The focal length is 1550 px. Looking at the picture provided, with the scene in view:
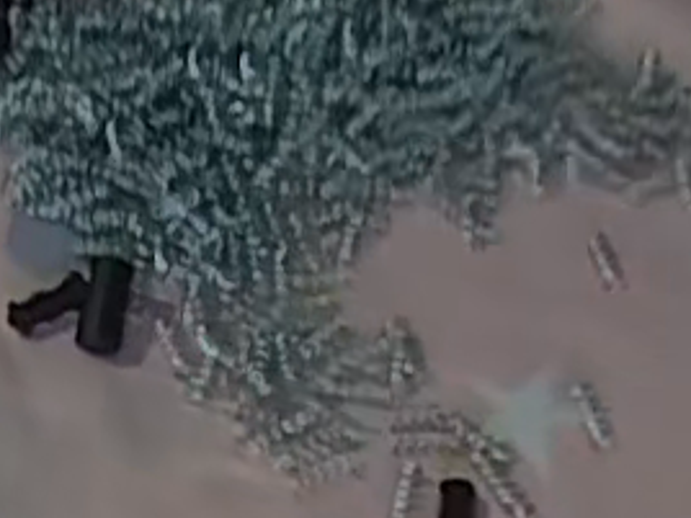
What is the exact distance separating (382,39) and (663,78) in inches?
2.54

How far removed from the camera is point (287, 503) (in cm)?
27.6

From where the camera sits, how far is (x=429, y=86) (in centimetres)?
34.2

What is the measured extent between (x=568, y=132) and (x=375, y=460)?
0.323ft

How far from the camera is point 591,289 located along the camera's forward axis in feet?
1.036

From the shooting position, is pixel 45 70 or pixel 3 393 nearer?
pixel 3 393

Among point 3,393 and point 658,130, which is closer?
point 3,393

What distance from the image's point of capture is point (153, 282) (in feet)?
1.017

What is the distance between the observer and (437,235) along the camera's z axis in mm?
326

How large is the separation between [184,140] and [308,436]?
78 millimetres

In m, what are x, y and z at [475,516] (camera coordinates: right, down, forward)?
(0.023, 0.046, 0.272)

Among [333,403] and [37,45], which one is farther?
[37,45]

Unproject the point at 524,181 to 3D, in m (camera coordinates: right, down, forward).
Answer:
(0.039, -0.017, 0.337)

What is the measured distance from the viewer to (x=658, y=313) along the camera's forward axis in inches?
12.24

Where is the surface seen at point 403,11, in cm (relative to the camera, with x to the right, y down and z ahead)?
(1.3, -5.5, 35.4)

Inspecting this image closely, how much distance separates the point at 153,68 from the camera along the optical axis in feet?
1.130

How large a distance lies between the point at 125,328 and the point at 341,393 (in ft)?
0.148

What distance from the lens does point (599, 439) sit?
286 mm

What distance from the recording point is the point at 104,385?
294 millimetres

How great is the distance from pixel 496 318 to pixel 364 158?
1.89 inches

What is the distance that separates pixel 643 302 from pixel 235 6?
0.377 ft
